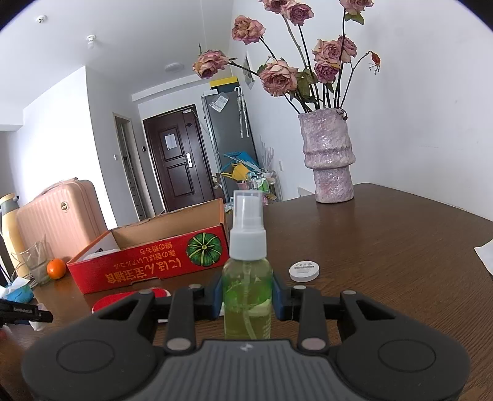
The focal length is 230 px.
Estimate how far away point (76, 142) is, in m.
2.191
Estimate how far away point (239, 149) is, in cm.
299.8
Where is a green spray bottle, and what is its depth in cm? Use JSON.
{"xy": [247, 278], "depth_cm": 11.3}
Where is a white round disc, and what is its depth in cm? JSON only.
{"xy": [304, 270], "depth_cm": 29.3}
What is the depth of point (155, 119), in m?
4.214
